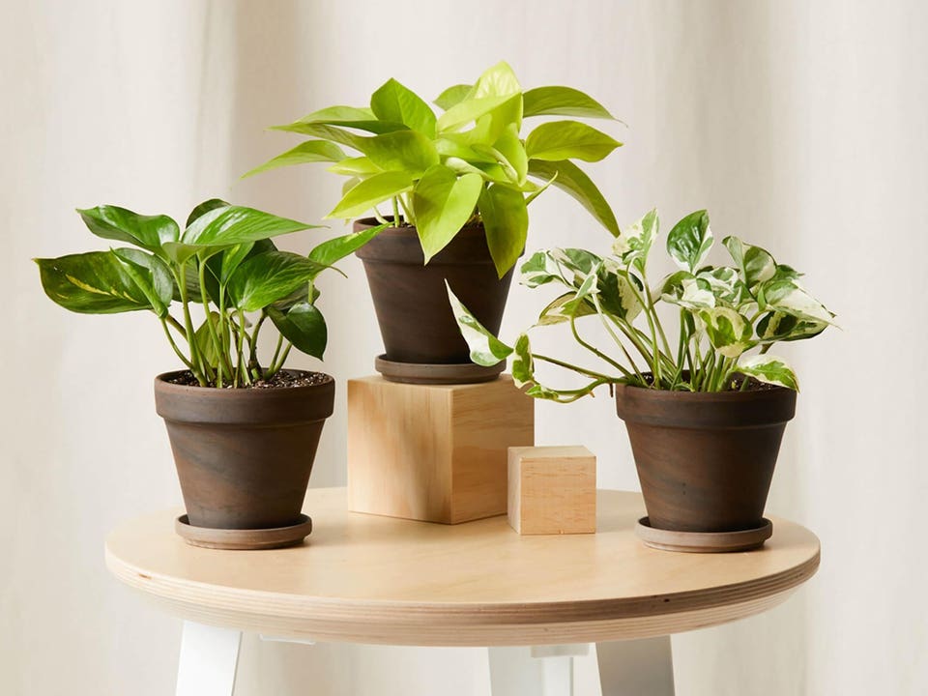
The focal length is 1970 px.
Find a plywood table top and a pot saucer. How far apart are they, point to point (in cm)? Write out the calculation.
Plywood table top: at (459, 580), depth ~ 126.8 cm
Pot saucer: at (703, 538), depth ~ 134.2 cm
Difference across the image ~ 16.7 cm
Depth difference = 134.2 - 126.8 = 7.4 cm
Distance = sqrt(difference across the image**2 + depth difference**2) = sqrt(16.7**2 + 7.4**2) = 18.3 cm
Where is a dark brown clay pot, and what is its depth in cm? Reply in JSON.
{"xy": [705, 454], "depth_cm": 132.8}
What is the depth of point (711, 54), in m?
1.903
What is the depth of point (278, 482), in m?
1.359
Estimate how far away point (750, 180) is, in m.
1.911
